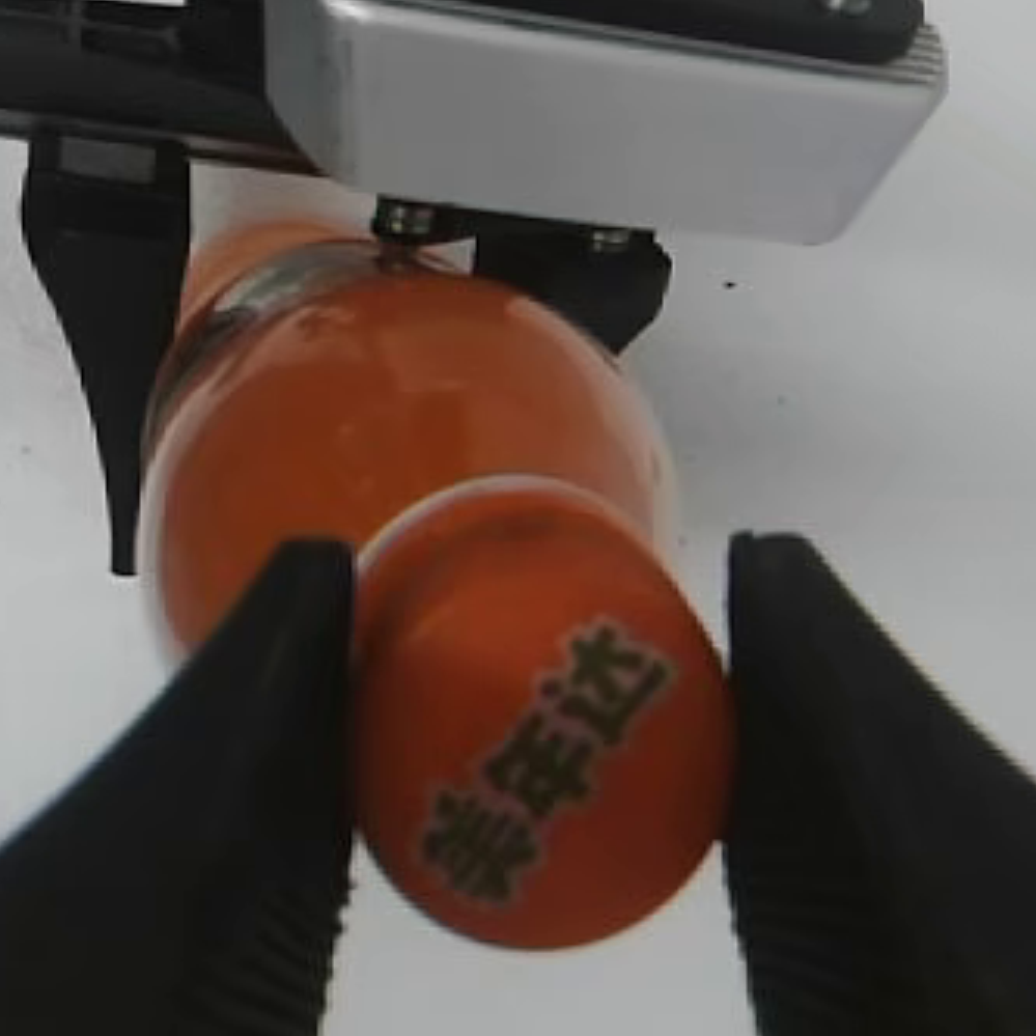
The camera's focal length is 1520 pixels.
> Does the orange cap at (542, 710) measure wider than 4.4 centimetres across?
no
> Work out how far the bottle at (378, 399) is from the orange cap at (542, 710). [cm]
5.6 centimetres
